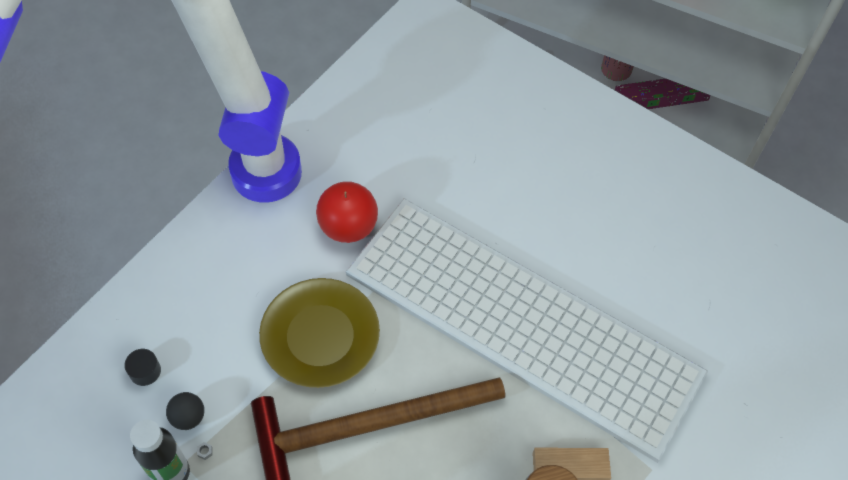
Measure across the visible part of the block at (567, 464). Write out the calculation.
Physical size ≈ 8.5 cm
Edge pixels: (533, 464), (609, 464)
Size in the image = 609 - 533 = 76 px
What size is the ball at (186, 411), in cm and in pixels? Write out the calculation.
Physical size ≈ 4.2 cm
Edge pixels: (166, 411), (204, 411)
Size in the image = 204 - 166 = 38 px
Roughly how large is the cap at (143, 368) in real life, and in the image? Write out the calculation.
Physical size ≈ 4.3 cm
Edge pixels: (133, 351), (151, 382)
Size in the image = √((151 - 133)² + (382 - 351)²) = 36 px
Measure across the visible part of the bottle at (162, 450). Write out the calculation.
Physical size ≈ 4.0 cm
Edge pixels: (140, 464), (175, 443)
Size in the image = √((175 - 140)² + (464 - 443)²) = 41 px
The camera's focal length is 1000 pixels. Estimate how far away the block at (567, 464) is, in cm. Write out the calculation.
Depth = focal length × physical size / size in the image = 1000 × 8.5 / 76 = 111.8 cm
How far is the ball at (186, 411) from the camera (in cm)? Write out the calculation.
Depth = focal length × physical size / size in the image = 1000 × 4.2 / 38 = 110.5 cm
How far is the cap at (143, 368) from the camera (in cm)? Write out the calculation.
Depth = focal length × physical size / size in the image = 1000 × 4.3 / 36 = 119.4 cm
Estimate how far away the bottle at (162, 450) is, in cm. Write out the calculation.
Depth = focal length × physical size / size in the image = 1000 × 4.0 / 41 = 97.6 cm
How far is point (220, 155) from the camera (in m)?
2.460
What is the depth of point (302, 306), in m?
1.221
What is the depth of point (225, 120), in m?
1.172
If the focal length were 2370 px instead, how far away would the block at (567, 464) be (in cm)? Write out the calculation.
Depth = focal length × physical size / size in the image = 2370 × 8.5 / 76 = 265.1 cm
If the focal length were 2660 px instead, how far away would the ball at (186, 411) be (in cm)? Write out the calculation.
Depth = focal length × physical size / size in the image = 2660 × 4.2 / 38 = 294.0 cm
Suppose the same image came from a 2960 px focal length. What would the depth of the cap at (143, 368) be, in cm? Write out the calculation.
Depth = focal length × physical size / size in the image = 2960 × 4.3 / 36 = 353.6 cm
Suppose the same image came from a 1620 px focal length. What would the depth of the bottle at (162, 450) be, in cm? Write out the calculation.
Depth = focal length × physical size / size in the image = 1620 × 4.0 / 41 = 158.0 cm
